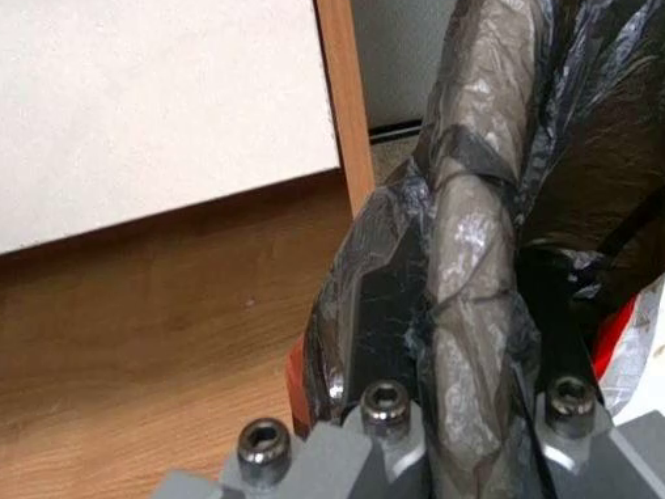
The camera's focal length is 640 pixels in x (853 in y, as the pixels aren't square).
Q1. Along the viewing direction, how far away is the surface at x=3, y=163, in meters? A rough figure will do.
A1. 0.26 m.

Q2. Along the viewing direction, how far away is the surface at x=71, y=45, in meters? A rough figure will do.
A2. 0.23 m.

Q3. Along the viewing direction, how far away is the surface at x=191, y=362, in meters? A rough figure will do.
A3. 0.50 m.

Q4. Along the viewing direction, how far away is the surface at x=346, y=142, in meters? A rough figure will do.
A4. 0.28 m.

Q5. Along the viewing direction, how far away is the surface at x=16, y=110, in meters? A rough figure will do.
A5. 0.24 m.

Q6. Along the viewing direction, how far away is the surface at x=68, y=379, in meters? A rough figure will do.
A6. 0.51 m.

